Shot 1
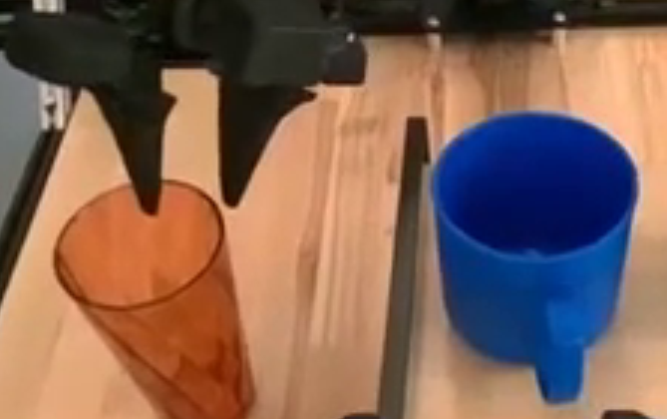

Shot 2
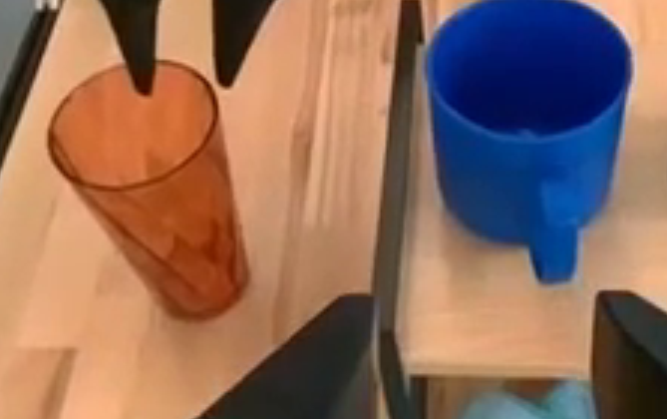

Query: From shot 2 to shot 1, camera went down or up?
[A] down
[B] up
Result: B
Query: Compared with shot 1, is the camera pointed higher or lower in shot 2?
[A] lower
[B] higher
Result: A
